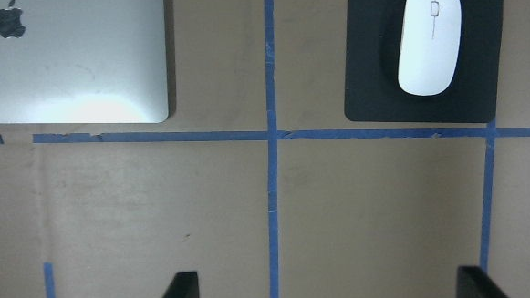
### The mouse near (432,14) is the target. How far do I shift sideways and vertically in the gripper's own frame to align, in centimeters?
right by 12.5 centimeters, up by 13.9 centimeters

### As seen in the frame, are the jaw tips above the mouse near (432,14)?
no

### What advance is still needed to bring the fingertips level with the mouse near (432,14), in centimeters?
27.7 centimeters

